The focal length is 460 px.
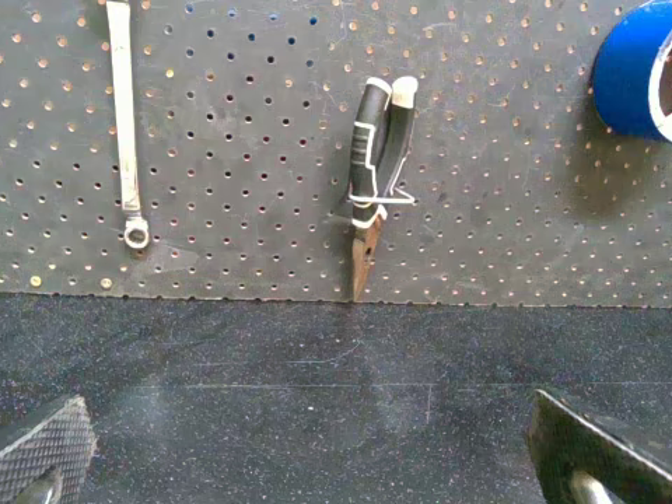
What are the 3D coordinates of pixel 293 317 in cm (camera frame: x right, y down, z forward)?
(-3.4, 5.1, 35.6)

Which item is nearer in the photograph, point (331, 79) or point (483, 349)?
point (331, 79)

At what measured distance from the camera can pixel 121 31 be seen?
0.264 metres

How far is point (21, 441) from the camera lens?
2.63 inches

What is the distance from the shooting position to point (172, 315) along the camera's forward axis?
1.103 ft

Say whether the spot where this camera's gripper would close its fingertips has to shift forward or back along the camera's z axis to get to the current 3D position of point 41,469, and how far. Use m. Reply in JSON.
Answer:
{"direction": "back", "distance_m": 0.029}

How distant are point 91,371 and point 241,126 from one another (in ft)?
0.619

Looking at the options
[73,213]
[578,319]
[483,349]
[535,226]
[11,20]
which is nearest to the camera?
[11,20]

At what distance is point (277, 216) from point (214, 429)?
0.155m

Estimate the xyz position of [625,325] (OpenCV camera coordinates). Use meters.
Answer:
(0.251, 0.064, 0.414)

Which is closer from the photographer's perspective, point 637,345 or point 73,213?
point 73,213

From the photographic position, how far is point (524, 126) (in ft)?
1.121

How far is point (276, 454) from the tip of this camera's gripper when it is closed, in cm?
17.5

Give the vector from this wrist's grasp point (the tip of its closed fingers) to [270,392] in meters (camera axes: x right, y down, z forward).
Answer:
(-0.034, 0.054, 0.192)

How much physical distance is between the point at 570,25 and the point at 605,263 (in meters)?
0.202

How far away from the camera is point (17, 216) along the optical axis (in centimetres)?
30.3

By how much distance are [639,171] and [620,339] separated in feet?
0.453

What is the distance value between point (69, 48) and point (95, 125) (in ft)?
0.156

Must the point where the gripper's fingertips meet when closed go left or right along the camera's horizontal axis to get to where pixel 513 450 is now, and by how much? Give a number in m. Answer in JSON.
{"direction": "right", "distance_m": 0.113}

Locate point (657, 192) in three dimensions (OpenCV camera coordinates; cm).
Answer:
(25.8, -4.8, 38.6)

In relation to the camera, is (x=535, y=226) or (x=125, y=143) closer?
(x=125, y=143)

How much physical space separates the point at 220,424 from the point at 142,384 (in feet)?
0.195

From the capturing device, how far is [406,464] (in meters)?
0.261

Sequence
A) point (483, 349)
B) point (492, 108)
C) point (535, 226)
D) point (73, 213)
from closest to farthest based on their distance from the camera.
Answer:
point (73, 213) < point (492, 108) < point (483, 349) < point (535, 226)

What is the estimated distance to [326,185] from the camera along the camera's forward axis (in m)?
0.335

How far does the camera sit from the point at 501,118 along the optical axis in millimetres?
336

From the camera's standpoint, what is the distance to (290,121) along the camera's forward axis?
310mm
